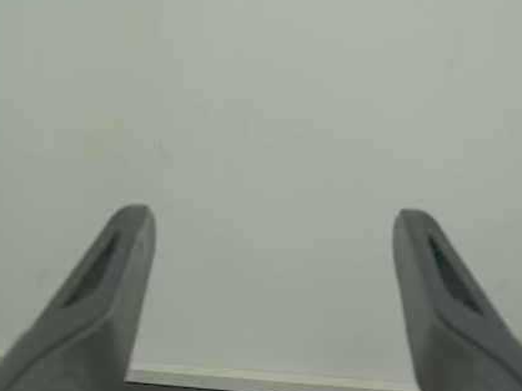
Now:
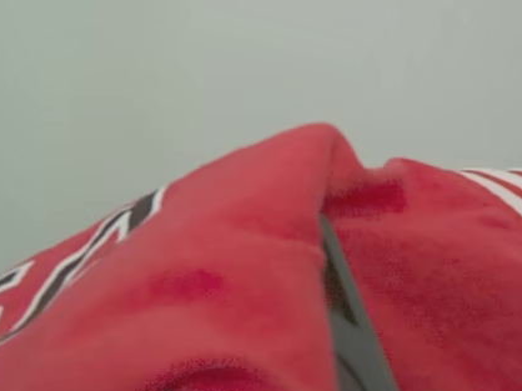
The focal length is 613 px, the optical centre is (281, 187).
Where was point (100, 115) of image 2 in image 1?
[105, 107]
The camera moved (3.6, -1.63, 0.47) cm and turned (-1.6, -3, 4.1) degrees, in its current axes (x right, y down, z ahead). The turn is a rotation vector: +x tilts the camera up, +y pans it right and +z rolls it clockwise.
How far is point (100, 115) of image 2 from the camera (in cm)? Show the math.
Match in image 1: (105, 107)
Lens distortion: small
Without the rotation = (105, 107) rotated by (1.6, 3, -4.1) degrees = (133, 102)
Disparity in x = 133 − 100 = 33 px
Pixels from centre = 133 − 281 = -148 px
Depth = (focal length × move right − pixels from centre × move ahead) ÷ disparity = (613 × 3.6 − (-148) × 0.47) ÷ 33 = (2206.8 − (-69.56)) ÷ 33 = 2276.36 ÷ 33 = 69.0 cm
